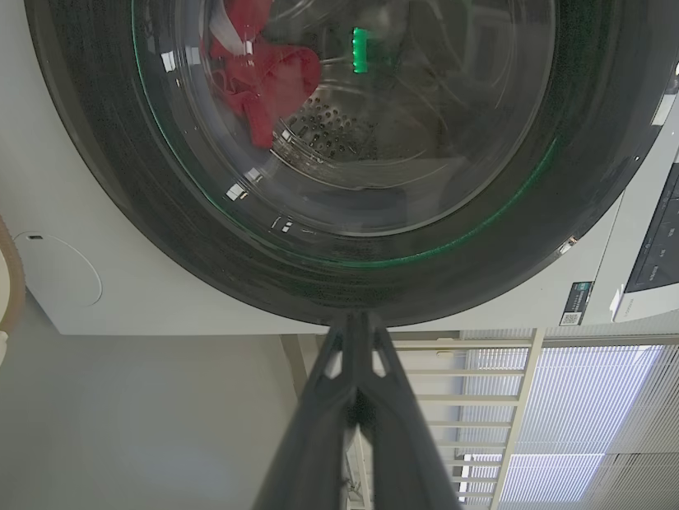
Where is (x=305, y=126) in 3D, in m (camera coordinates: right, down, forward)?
(-0.039, -0.144, 0.459)

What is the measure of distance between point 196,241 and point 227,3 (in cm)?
22.7

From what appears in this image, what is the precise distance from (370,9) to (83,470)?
0.746 meters

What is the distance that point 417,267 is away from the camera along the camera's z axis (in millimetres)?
400

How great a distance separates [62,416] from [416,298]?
0.543 m

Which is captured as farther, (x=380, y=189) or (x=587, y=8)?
(x=380, y=189)

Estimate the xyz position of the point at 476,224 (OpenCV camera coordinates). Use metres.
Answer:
(0.130, -0.028, 0.382)

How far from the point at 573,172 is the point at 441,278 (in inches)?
5.86

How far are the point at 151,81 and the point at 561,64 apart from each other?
32.3cm

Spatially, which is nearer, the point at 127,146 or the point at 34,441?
the point at 127,146

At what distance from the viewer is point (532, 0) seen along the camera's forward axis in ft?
1.007

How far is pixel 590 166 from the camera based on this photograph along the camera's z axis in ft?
1.059

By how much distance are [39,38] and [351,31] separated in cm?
27.0

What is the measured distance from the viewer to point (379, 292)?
1.359 feet

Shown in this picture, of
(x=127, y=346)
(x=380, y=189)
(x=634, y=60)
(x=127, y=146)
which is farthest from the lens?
(x=127, y=346)

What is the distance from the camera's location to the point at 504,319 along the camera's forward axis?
1.522ft

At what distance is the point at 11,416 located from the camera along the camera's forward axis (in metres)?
0.507

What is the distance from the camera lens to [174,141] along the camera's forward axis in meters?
0.352

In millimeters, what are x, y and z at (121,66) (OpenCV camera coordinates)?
(-167, -144, 312)

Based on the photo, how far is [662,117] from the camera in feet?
0.952

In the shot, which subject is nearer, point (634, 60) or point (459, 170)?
point (634, 60)

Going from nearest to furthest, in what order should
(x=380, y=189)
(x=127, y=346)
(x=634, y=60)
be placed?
1. (x=634, y=60)
2. (x=380, y=189)
3. (x=127, y=346)

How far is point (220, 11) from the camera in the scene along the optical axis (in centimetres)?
38.1
